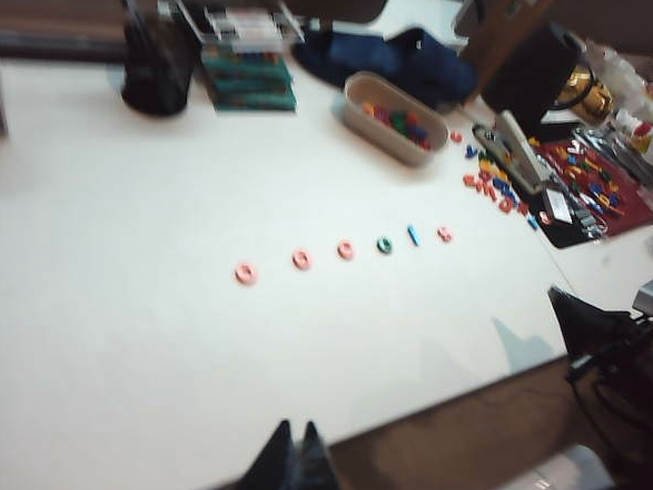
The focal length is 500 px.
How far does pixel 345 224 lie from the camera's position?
69.0cm

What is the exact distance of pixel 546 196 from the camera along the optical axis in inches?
34.92

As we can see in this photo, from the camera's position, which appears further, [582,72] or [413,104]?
[582,72]

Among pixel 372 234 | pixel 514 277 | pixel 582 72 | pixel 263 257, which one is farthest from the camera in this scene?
pixel 582 72

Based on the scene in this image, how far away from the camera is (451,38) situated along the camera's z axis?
112.4 centimetres

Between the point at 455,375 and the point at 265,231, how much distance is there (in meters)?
0.295

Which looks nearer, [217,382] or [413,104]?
[217,382]

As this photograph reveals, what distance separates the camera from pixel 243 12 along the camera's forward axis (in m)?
0.762

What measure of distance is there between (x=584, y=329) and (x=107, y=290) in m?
0.511

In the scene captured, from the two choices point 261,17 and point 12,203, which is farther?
point 261,17

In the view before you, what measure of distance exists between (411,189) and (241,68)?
0.309 m

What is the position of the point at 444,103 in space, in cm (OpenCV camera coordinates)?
(20.9, -25.2, 88.7)

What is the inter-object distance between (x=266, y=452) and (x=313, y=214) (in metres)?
0.596

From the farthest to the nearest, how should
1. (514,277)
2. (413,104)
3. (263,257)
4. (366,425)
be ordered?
1. (413,104)
2. (514,277)
3. (263,257)
4. (366,425)

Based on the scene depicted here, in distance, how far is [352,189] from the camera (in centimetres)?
73.4

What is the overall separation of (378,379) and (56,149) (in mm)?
452

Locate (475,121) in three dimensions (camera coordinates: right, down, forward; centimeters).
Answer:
(28.9, -23.8, 96.6)

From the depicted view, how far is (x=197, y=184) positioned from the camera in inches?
25.05

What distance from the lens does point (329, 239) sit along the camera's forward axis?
26.14 inches

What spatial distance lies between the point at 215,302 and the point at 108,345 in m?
0.112

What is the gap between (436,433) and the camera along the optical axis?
1.937ft

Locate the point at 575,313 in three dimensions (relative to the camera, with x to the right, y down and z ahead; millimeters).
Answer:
(282, 77, 564)

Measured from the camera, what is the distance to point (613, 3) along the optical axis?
1.101 metres
